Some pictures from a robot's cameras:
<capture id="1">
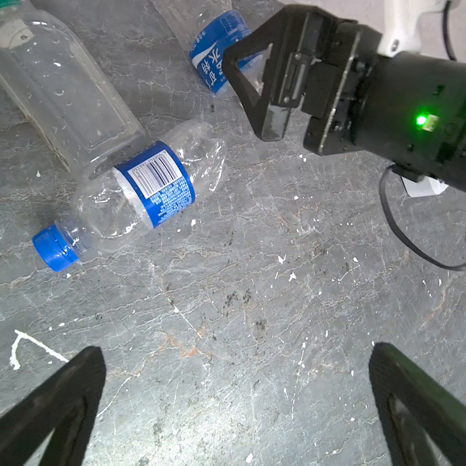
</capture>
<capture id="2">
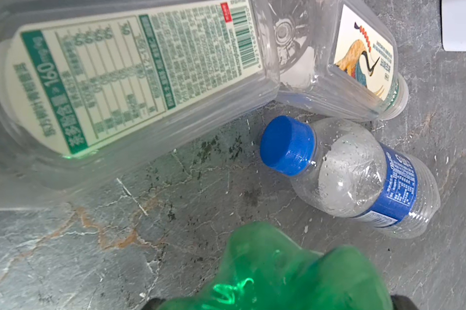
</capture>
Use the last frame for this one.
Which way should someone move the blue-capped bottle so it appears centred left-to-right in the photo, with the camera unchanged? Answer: left
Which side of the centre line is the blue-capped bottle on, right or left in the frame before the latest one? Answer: left
